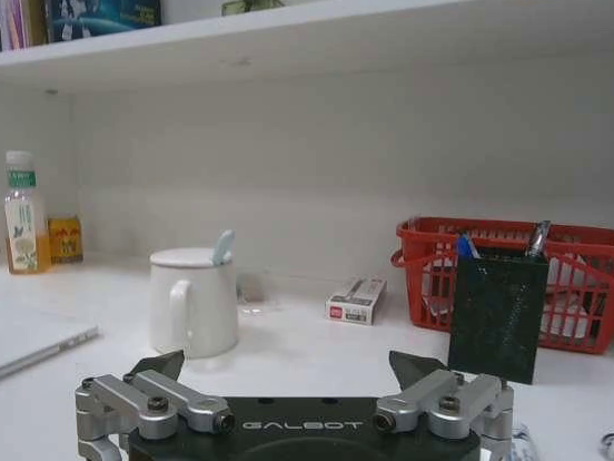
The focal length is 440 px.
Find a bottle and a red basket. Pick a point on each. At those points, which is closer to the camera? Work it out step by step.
Bottle: pixel (28, 234), depth ≈ 72.2 cm
Red basket: pixel (586, 290), depth ≈ 42.4 cm
Compare the depths: 42.4 < 72.2
Closer to the camera: red basket
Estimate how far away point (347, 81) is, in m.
0.657
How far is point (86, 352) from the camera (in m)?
0.437
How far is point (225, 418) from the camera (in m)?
0.122
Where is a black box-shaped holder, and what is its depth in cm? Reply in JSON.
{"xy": [499, 290], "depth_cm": 37.7}
